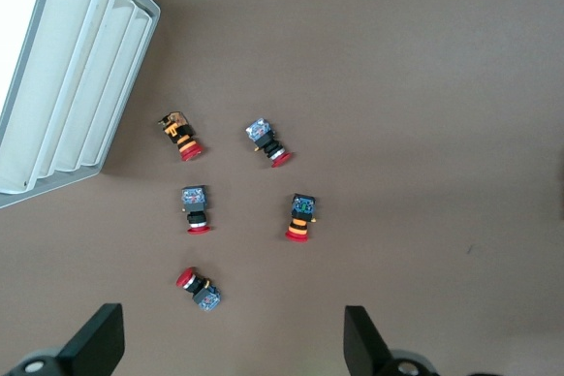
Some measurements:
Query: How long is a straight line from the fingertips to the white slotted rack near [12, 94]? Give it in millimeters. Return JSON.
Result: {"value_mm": 310}
